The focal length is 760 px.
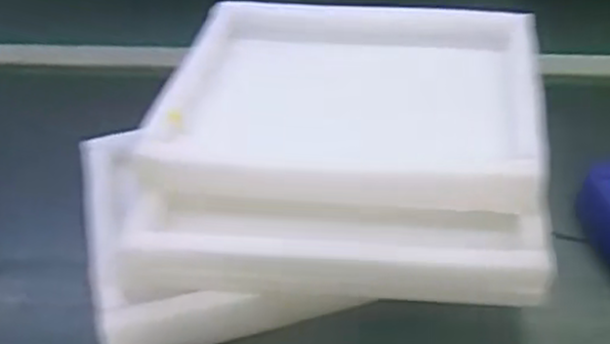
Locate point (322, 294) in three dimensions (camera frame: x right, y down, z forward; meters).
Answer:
(0.016, 0.106, 0.656)

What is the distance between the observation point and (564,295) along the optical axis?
0.66 m

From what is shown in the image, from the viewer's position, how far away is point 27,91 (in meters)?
1.07

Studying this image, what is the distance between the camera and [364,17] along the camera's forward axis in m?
0.85

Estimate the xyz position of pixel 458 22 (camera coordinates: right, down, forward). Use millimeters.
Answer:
(168, -162, 815)

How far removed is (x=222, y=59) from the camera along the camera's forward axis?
0.79 m

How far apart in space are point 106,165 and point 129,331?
0.702ft

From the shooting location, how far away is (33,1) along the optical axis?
155.1 centimetres

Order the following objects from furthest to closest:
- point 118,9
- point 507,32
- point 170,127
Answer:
point 118,9 > point 507,32 > point 170,127

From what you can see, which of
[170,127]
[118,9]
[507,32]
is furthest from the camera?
[118,9]

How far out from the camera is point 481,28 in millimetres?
800

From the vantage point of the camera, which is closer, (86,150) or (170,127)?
(170,127)

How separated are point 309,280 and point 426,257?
0.10 metres

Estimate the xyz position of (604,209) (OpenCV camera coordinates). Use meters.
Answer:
(0.283, 0.035, 0.695)

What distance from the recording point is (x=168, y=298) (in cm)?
63.4

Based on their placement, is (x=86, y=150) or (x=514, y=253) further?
(x=86, y=150)

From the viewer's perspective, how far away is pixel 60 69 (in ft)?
3.57

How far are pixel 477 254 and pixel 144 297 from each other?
279 mm

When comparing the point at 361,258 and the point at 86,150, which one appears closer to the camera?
the point at 361,258

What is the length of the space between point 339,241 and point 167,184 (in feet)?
0.52

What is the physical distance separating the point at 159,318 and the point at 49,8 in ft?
3.59

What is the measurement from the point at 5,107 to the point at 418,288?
67.5 centimetres

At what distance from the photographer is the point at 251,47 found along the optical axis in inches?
31.71
